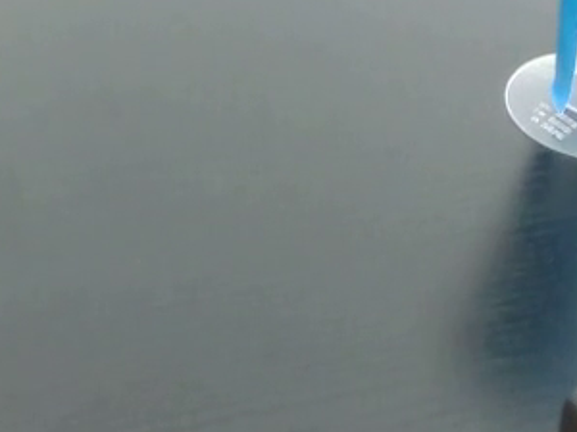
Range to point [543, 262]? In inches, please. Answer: around 12.6 in
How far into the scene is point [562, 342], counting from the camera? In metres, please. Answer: around 0.299 m
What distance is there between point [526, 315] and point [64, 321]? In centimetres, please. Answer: around 11.8 cm
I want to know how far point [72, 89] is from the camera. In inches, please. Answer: around 14.8 in
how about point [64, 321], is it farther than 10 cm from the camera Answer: yes
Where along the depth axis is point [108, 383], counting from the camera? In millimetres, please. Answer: around 285 mm
